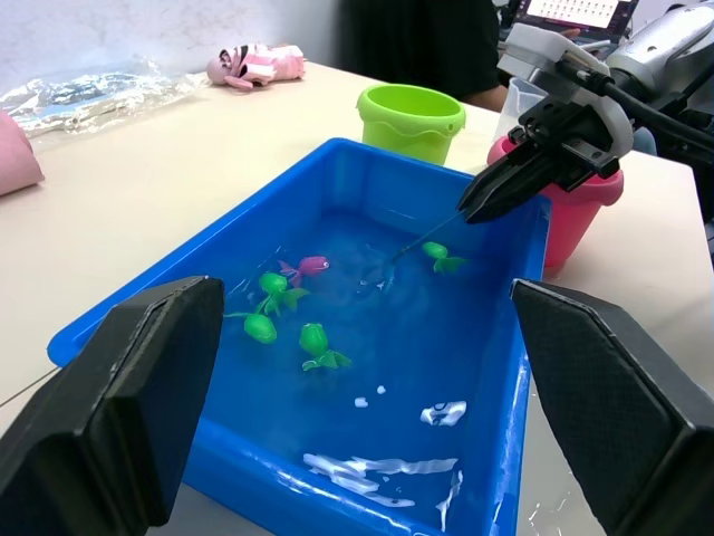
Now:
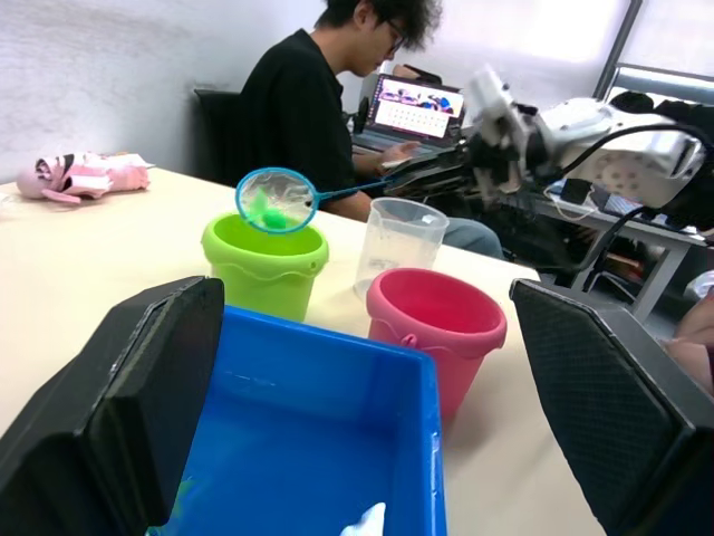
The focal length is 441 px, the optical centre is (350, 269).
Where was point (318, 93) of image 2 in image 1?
out of view
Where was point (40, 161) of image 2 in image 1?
[223, 51]
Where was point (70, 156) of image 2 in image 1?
[245, 47]
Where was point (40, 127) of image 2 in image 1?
[220, 24]
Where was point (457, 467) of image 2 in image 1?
hidden
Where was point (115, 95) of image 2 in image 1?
out of view
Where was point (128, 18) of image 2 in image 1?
out of view
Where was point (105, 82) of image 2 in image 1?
out of view
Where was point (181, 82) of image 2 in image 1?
out of view
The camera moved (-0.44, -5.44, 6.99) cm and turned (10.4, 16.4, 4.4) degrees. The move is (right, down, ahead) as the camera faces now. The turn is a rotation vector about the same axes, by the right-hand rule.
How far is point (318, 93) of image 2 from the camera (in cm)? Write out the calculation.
Match in image 1: out of view, so can't triangulate
Depth: about 89.5 cm
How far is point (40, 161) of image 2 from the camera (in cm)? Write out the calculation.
Match in image 1: (223, 51)
Lens distortion: small
Without the rotation = (223, 51) rotated by (-10.4, -16.4, -4.4) degrees = (70, 137)
Parallax in x = 70 - 40 = 30 px
Pixels from centre = 70 - 350 = -280 px
Depth = (focal length * move right - pixels from centre * move ahead) / parallax = (441 * (-0.44) - (-280) * 6.99) / 30 = (-194.04 - (-1957.2)) / 30 = 1763.16 / 30 = 58.8 cm
